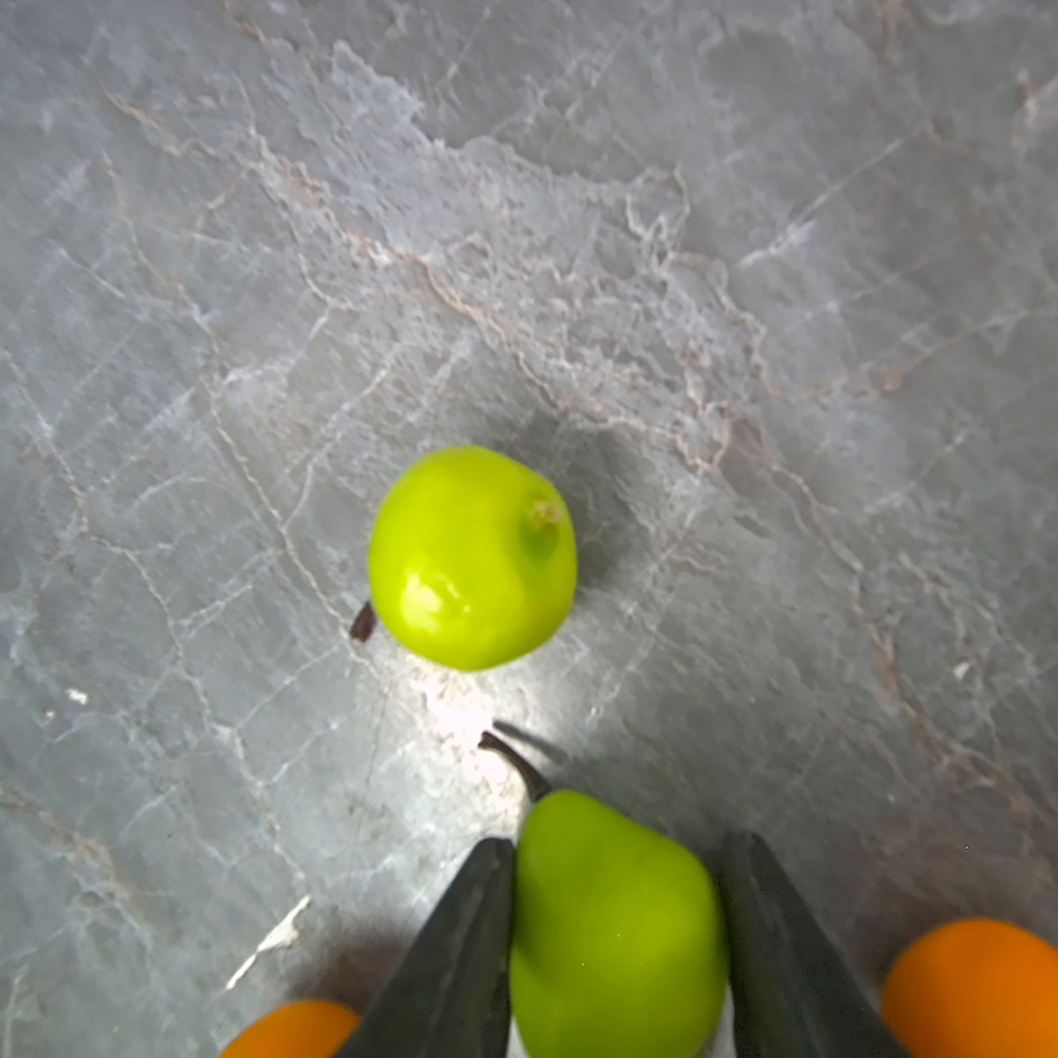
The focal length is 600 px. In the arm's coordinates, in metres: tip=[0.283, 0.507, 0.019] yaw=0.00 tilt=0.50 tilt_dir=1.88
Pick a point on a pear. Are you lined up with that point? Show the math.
Pear: pixel (612, 926)
Going straight down, the gripper lands at: (620, 866)
Gap right in the image ≈ 0.002 m
Gap up in the image ≈ 0.003 m
Image right, in the arm's axes = (cos(yaw), sin(yaw)) = (cos(0.00), sin(0.00)) = (1.000, 0.000)
Image up, in the arm's axes = (-sin(yaw), cos(yaw)) = (0.000, 1.000)
Move = gap right × image right + gap up × image up = 0.002 × (1.000, 0.000) + 0.003 × (0.000, 1.000) = (0.002, 0.003) m
New position = tip + move = (0.283, 0.507) + (0.002, 0.003) = (0.285, 0.510) m
Length of the move = √(0.002² + 0.003²) = 0.004 m
Lined up (within 0.02 m)? 0.004 < 0.02, so yes
